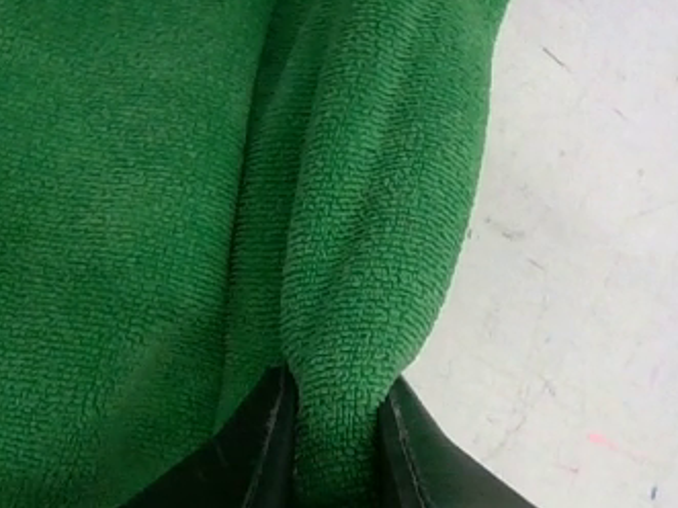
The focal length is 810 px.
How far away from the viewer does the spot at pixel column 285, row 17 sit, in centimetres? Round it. Its depth is about 19 cm.
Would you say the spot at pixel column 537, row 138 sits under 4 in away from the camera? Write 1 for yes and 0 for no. 0
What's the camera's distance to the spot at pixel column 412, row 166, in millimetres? 142 mm from the camera.
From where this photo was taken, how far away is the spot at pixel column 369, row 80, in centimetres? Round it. About 15 cm.
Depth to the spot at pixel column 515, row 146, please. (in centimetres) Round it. Close to 23 cm.
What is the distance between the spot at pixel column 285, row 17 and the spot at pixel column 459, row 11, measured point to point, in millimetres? approx 48 mm
